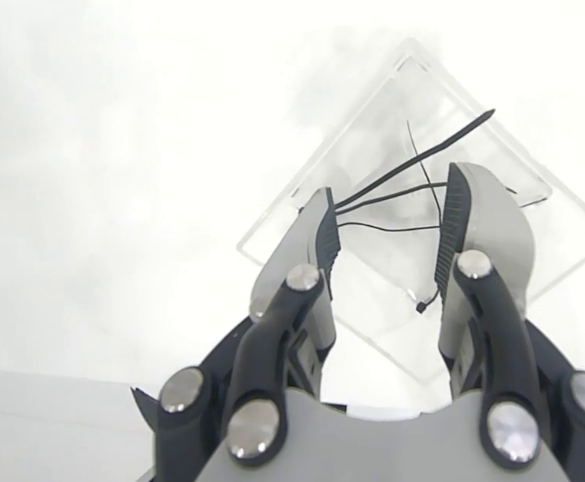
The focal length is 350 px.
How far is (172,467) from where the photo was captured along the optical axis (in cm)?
7.6

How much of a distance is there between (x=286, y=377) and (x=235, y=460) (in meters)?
0.015

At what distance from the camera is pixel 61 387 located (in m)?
1.546

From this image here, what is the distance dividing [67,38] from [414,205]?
0.545ft

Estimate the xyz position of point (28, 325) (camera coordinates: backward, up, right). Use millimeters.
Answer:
(-268, -45, -148)

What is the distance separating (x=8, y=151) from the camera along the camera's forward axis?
0.677 feet

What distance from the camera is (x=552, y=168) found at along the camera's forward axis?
12.1 cm

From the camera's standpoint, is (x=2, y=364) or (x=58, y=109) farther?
(x=2, y=364)

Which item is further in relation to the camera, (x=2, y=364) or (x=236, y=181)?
(x=2, y=364)

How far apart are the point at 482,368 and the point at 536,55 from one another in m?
0.118

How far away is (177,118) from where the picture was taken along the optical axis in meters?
0.169

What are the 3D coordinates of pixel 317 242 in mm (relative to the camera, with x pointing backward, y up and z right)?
(-110, 0, 9)

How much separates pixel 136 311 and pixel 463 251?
7.95 inches

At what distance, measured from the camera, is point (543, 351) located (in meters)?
0.068

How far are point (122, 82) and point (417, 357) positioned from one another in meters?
0.200

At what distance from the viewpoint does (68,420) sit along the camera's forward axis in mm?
1627

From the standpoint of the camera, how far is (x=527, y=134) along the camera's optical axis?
118 mm

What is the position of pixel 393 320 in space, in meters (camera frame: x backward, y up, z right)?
(-0.187, -0.043, 0.056)

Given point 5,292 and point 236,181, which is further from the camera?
point 5,292

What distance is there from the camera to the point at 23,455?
1.810 m

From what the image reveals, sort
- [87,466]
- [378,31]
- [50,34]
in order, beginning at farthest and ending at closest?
[87,466], [50,34], [378,31]

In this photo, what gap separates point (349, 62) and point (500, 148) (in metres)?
0.074

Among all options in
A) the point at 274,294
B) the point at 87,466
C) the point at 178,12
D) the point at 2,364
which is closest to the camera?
the point at 274,294
